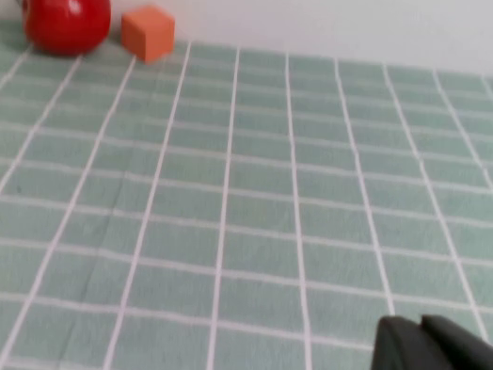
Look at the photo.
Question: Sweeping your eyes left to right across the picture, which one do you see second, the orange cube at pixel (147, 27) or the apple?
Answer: the orange cube

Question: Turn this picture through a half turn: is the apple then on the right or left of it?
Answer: right

